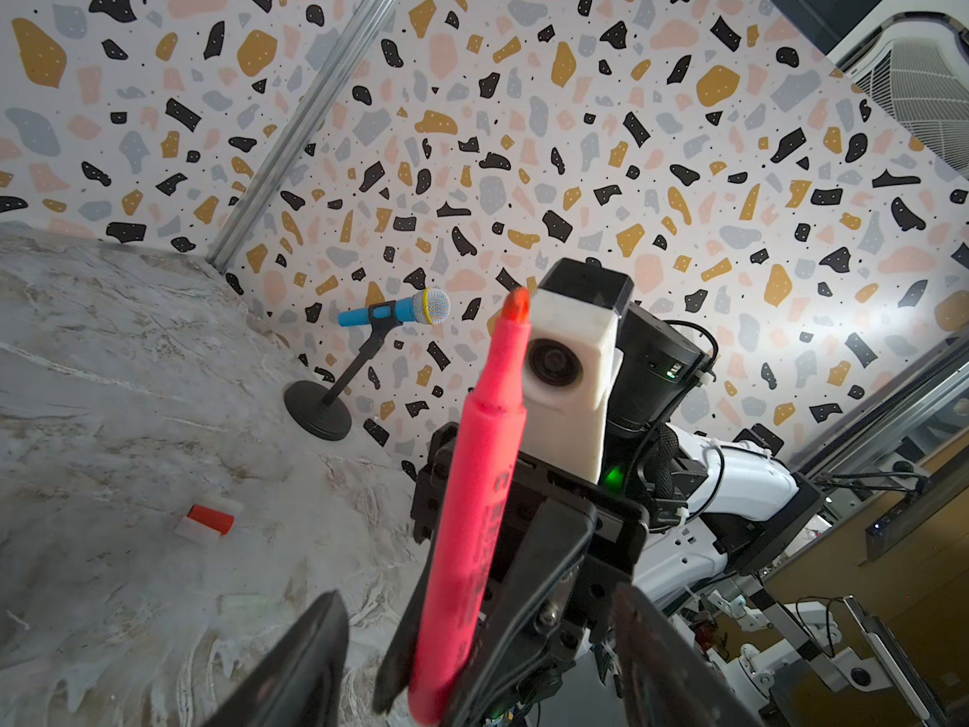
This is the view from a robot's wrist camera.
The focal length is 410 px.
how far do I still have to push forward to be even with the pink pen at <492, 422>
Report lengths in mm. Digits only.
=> 14
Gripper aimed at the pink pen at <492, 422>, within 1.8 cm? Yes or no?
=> no
